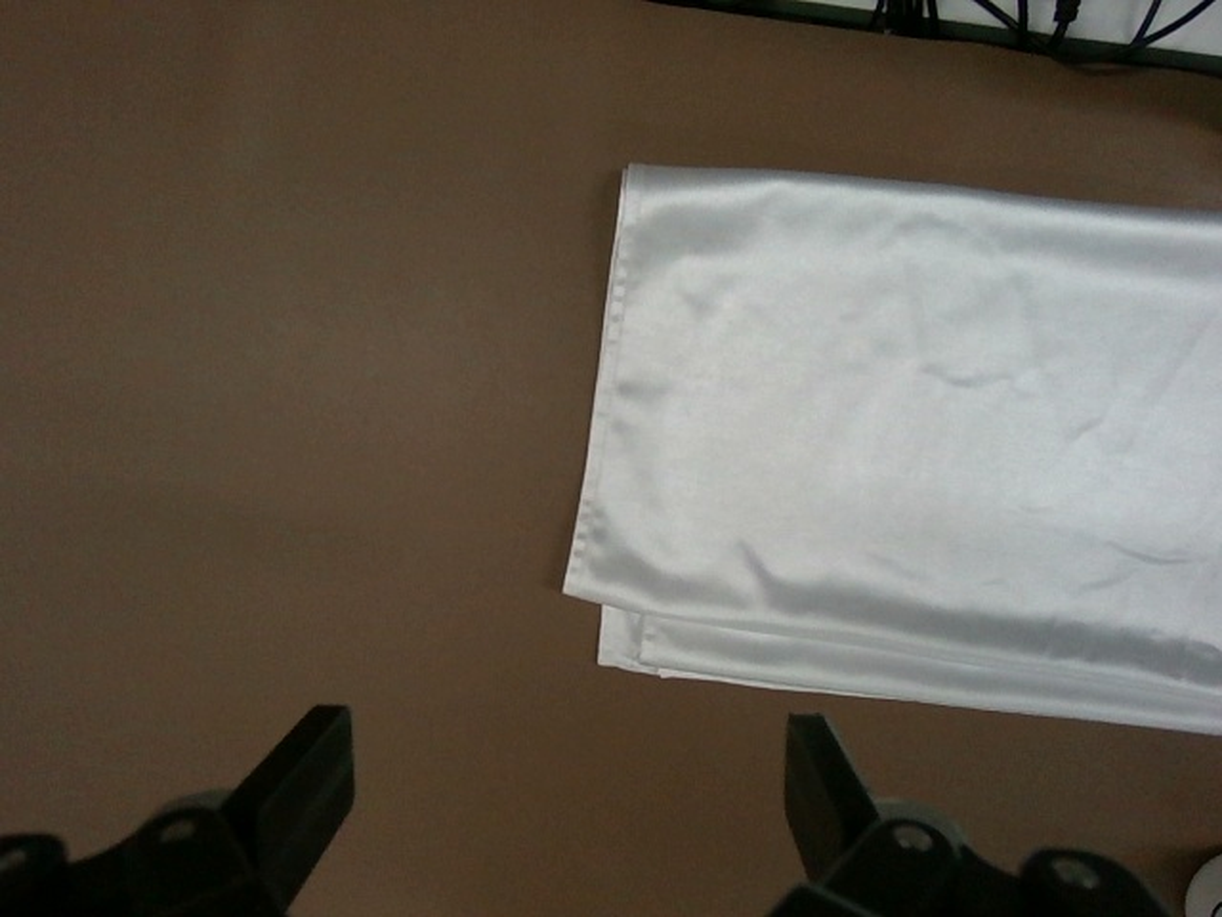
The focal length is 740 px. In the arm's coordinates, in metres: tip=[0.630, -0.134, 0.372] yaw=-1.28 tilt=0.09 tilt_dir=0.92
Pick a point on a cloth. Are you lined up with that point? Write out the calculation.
Cloth: at (905, 459)
Spot straight below the gripper: (631, 546)
Offset right in the image ~ 0.195 m
Offset up in the image ~ 0.059 m
Image right, in the arm's axes = (cos(yaw), sin(yaw)) = (cos(-1.28), sin(-1.28)) = (0.287, -0.958)
Image up, in the arm's axes = (-sin(yaw), cos(yaw)) = (0.958, 0.287)
Move = offset right * image right + offset up * image up = 0.195 * (0.287, -0.958) + 0.059 * (0.958, 0.287) = (0.112, -0.170) m
Goal = tip + move = (0.630, -0.134) + (0.112, -0.170) = (0.742, -0.304) m
Distance to move = sqrt(0.112**2 + (-0.170)**2) = 0.204 m
Lined up (within 0.02 m)? 0.204 >= 0.02, so no
